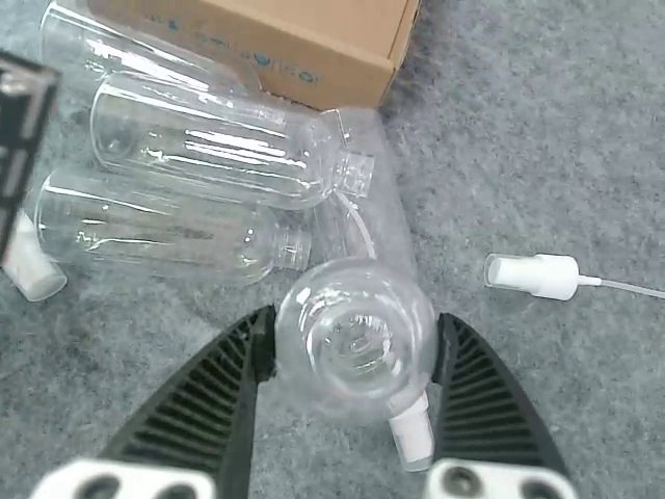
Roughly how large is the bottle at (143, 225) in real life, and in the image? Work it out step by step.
Actual size ≈ 13.1 cm
Opposite edges: (37, 211), (309, 247)
Apparent size = sqrt((309 - 37)^2 + (247 - 211)^2) = 274 px
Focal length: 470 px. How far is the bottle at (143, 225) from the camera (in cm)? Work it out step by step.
Distance = focal length * actual size / apparent size = 470 * 13.1 / 274 = 22.5 cm
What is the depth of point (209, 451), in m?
0.08
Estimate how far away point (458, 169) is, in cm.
26.5
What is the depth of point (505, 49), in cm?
29.3
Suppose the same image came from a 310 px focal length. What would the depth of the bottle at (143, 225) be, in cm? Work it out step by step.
Distance = focal length * actual size / apparent size = 310 * 13.1 / 274 = 14.8 cm
